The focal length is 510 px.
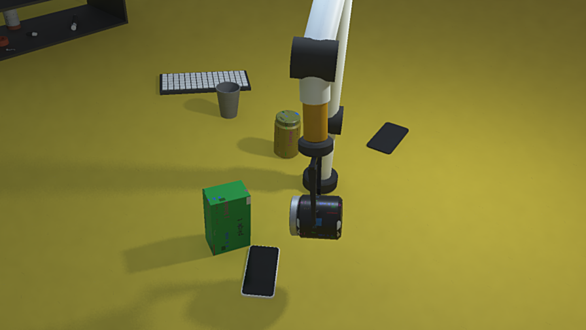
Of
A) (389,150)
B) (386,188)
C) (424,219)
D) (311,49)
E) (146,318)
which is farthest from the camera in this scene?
(389,150)

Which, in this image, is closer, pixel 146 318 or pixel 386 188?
pixel 146 318

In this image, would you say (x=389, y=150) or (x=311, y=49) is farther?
(x=389, y=150)

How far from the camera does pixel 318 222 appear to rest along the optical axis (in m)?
0.952

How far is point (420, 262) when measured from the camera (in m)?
1.140

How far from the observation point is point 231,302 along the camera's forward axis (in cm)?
102.4

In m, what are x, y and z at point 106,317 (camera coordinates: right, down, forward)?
(-0.356, 0.292, 0.981)

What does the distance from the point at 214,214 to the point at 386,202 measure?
0.471 metres

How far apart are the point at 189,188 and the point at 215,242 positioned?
24.8 centimetres

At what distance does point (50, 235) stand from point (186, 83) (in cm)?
74.2

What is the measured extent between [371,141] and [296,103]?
0.309 metres

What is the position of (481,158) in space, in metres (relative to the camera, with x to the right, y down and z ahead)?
(0.547, -0.020, 1.485)

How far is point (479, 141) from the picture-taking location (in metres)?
1.556

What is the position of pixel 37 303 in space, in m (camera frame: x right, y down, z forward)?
(-0.498, 0.270, 0.999)

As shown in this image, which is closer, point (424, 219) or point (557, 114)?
point (424, 219)

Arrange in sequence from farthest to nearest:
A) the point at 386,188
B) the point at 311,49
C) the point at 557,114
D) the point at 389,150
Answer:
the point at 557,114 > the point at 389,150 > the point at 386,188 > the point at 311,49

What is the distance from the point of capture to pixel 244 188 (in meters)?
1.085

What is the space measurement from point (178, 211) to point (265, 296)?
338 mm

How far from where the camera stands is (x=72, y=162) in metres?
1.366

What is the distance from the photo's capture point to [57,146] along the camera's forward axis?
1.423 meters

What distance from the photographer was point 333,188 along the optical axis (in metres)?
1.316

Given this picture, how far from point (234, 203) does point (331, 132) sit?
0.307 meters

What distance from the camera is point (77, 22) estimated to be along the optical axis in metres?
2.114
